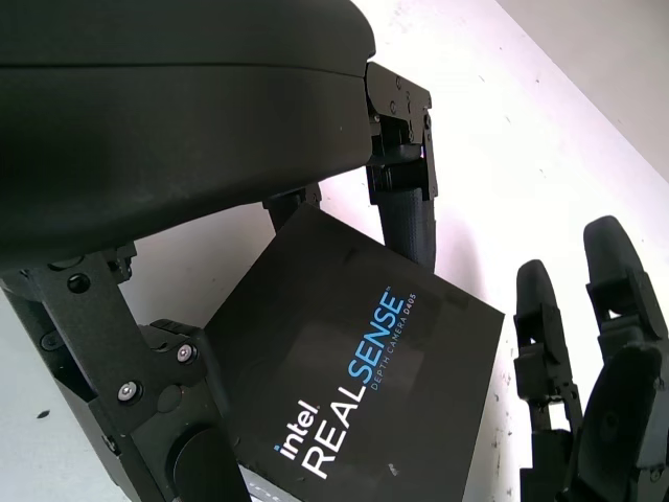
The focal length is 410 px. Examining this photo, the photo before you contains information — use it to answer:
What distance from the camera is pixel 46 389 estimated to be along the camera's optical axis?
0.151 metres

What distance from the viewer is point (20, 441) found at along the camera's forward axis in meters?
0.142

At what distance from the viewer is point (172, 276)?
19.2 centimetres

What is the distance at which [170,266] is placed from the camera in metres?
0.193

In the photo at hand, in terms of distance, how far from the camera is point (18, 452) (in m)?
0.141

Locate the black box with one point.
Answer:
(366, 387)

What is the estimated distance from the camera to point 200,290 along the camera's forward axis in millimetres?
196

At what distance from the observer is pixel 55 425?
14.8cm

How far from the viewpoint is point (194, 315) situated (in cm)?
19.0

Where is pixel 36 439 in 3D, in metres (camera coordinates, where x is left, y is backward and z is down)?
(0.105, -0.144, 0.068)
